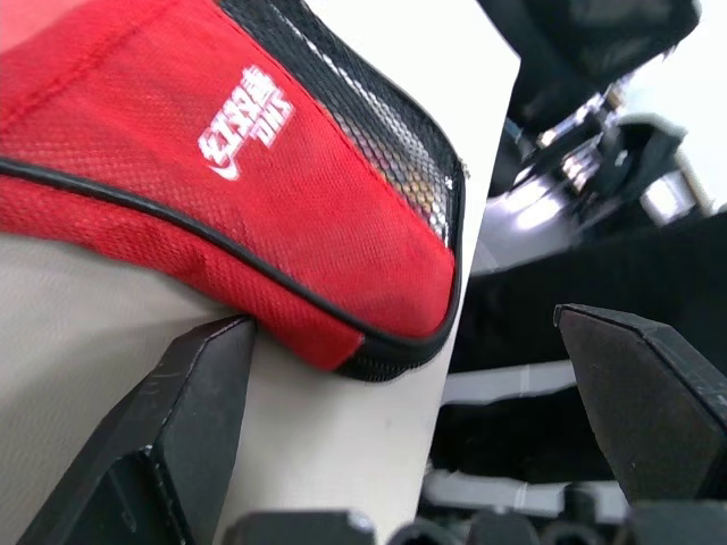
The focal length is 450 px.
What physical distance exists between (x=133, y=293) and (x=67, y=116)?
35 millimetres

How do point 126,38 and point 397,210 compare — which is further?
point 397,210

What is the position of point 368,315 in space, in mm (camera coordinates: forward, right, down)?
(109, 1, 9)

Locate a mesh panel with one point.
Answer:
(375, 126)

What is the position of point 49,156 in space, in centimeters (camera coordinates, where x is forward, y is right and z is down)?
(7.4, -5.3, -2.0)

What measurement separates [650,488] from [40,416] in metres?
0.104

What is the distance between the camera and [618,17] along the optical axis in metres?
0.854

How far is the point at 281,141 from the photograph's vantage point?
0.370 feet

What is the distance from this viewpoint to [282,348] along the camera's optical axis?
0.110 metres

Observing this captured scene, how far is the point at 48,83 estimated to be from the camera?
7.9 cm

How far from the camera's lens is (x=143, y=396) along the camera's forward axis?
66 millimetres

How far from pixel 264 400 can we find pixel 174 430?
40 mm

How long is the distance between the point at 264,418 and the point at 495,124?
0.280 meters

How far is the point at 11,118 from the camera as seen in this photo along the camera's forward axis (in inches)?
2.83

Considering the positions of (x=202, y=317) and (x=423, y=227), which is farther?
(x=423, y=227)

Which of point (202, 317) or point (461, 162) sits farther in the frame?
point (461, 162)

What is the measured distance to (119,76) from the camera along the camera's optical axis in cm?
9.0

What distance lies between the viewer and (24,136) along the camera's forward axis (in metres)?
0.073
